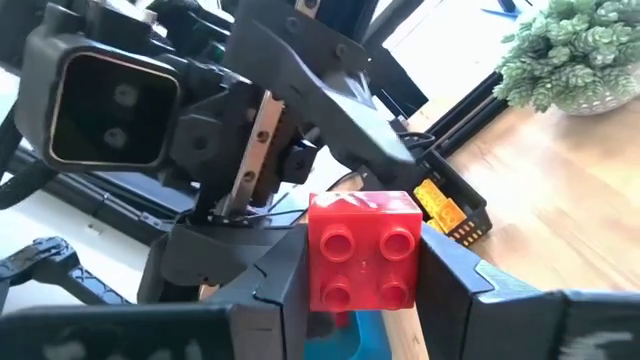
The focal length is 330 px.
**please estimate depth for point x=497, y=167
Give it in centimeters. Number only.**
44.1

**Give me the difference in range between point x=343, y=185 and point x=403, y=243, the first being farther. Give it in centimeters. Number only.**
61.5

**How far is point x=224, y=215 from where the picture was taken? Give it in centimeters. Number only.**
15.5

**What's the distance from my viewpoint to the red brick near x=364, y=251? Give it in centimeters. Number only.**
9.2

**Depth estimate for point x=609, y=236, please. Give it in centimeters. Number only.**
29.8

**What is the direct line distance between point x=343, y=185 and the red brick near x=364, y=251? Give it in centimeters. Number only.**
61.5

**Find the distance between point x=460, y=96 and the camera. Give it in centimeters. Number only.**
59.7

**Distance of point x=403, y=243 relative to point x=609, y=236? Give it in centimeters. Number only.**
31.9

